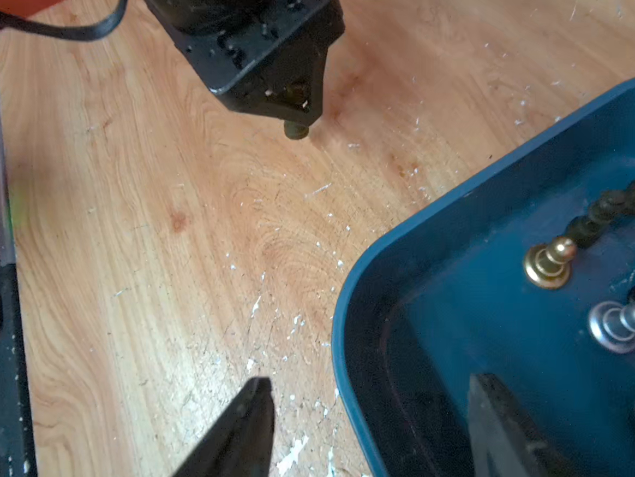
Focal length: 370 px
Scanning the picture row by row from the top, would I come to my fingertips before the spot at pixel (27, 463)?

Yes

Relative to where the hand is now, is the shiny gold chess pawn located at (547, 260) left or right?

Right

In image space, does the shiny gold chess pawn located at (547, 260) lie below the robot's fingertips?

No

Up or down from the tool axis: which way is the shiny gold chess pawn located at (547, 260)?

Down

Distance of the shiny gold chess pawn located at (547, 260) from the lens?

21.1 centimetres

